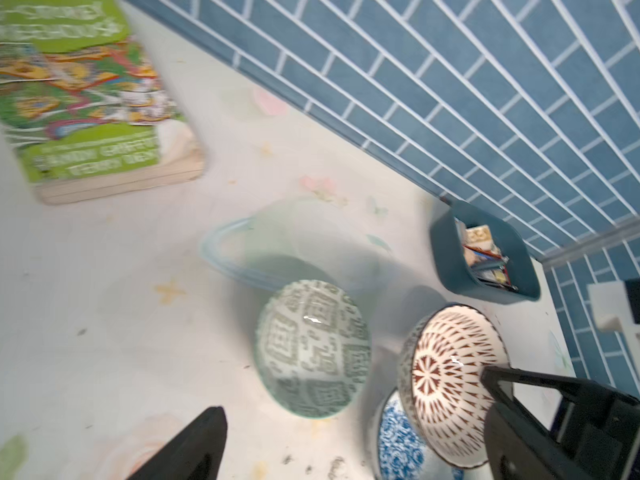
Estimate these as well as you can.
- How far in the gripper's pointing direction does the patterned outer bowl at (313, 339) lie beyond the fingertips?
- 0.145 metres from the fingertips.
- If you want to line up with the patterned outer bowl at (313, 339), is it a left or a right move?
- Left, no doubt.
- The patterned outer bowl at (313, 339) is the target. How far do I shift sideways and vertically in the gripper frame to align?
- The gripper should go 0.041 metres left and 0.104 metres down.
